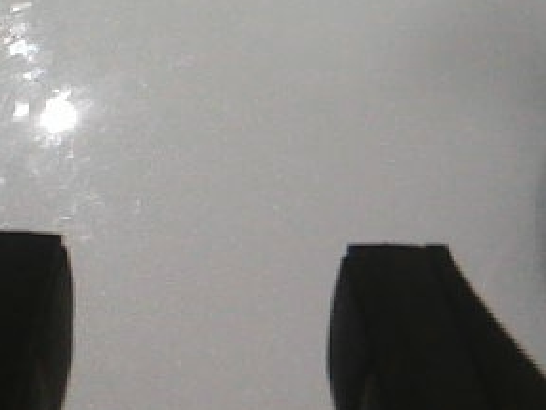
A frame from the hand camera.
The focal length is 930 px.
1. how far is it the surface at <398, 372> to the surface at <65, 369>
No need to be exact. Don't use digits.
Forty-five millimetres.
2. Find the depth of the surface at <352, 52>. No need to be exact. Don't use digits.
Four hundred forty-five millimetres.
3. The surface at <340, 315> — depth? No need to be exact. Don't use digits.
One hundred fourteen millimetres.
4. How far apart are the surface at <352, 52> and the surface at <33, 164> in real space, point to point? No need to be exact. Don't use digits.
One hundred fifty-eight millimetres.
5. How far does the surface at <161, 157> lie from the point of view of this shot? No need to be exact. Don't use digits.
Four hundred eleven millimetres.
